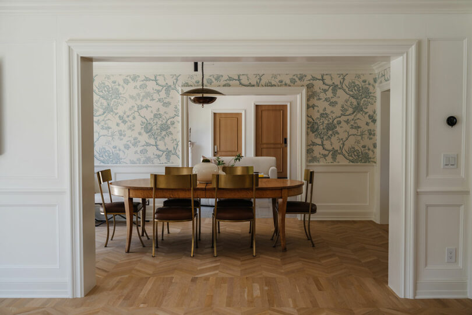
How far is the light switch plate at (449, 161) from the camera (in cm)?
294.5
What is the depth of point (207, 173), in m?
4.395
